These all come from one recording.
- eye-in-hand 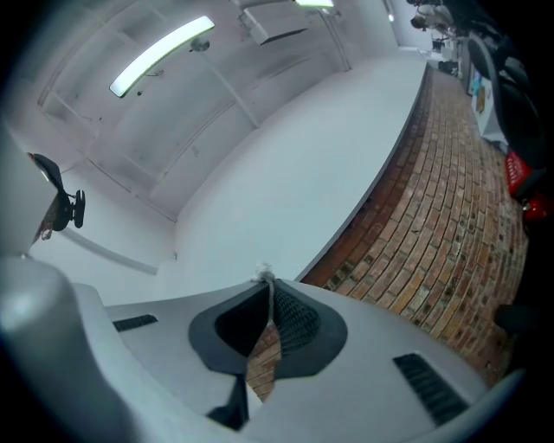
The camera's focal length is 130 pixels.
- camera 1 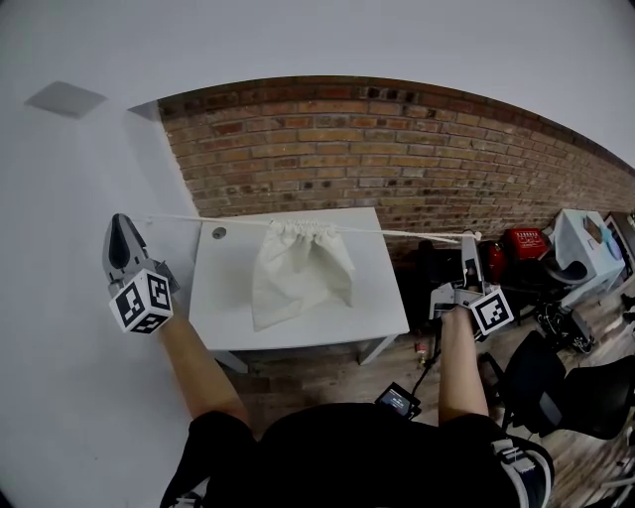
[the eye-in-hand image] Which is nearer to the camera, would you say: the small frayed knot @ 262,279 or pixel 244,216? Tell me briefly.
It's the small frayed knot @ 262,279.
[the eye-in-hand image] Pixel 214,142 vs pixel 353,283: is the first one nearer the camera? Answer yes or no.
no
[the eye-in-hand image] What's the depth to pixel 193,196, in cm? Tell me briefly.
Maybe 158.7 cm.
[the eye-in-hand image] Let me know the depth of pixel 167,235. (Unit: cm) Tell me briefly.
Estimated at 125.6 cm.
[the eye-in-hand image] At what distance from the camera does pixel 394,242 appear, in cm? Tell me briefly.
About 48.2 cm.
